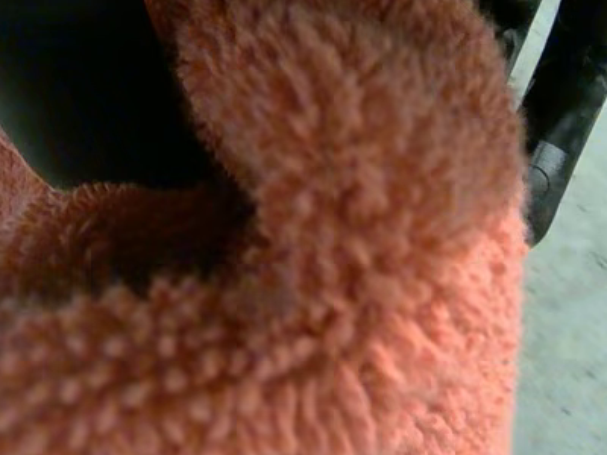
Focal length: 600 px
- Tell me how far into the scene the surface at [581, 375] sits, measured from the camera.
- 18.5 in
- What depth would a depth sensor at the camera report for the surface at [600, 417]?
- 18.1 in
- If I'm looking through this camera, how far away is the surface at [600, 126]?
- 21.1 in
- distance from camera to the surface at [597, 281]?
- 19.4 in
